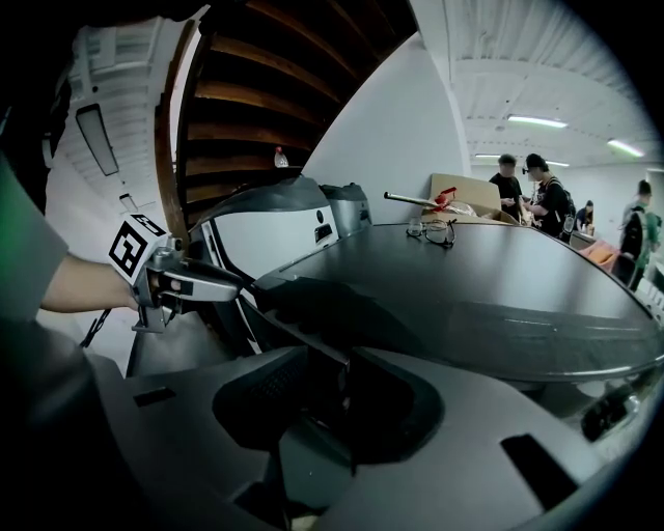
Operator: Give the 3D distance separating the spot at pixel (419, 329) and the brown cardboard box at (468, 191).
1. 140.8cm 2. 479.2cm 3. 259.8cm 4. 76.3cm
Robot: 1. 140.8cm
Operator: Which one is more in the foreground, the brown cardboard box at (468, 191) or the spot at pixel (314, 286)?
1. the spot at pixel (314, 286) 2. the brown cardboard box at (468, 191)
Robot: 1. the spot at pixel (314, 286)
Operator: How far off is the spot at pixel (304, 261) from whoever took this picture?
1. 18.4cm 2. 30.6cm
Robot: 2. 30.6cm
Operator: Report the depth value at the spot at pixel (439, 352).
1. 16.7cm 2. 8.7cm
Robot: 2. 8.7cm
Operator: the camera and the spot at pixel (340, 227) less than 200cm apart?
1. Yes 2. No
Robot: 1. Yes
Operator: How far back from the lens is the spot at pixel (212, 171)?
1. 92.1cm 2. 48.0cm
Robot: 1. 92.1cm
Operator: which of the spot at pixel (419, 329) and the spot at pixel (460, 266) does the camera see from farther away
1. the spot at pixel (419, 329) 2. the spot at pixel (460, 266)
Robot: 2. the spot at pixel (460, 266)
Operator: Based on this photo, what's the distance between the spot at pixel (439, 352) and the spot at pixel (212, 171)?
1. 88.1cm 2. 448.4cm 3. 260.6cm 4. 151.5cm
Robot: 4. 151.5cm
